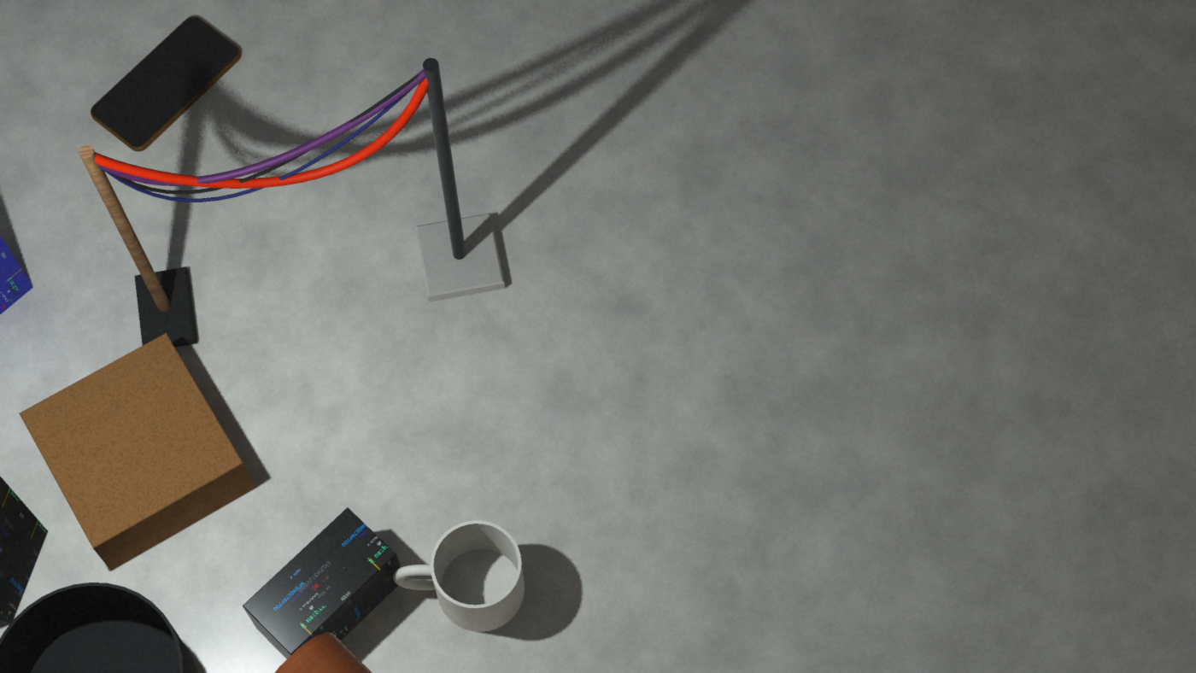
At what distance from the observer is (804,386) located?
6.056 ft

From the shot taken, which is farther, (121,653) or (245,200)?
(245,200)

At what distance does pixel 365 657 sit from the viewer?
1.738m

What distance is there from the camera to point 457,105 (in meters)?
1.973

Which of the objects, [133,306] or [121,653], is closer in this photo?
[121,653]

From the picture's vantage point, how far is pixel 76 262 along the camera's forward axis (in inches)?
74.79

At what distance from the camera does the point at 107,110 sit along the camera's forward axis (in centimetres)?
196.1

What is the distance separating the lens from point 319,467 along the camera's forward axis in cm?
181.2

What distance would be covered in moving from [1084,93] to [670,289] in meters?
0.494

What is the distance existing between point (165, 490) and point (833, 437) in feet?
2.076

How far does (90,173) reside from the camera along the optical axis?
1602 mm

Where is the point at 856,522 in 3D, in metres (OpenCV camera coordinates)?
(0.245, 0.176, 1.790)

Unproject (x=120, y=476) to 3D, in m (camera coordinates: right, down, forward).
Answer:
(-0.439, 0.128, 1.732)

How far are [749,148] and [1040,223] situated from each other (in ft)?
1.001

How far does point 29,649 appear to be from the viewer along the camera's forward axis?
1706 millimetres

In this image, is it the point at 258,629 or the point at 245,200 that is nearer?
the point at 258,629

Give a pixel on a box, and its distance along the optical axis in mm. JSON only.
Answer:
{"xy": [137, 452], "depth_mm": 1742}

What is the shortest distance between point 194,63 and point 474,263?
38.3 cm
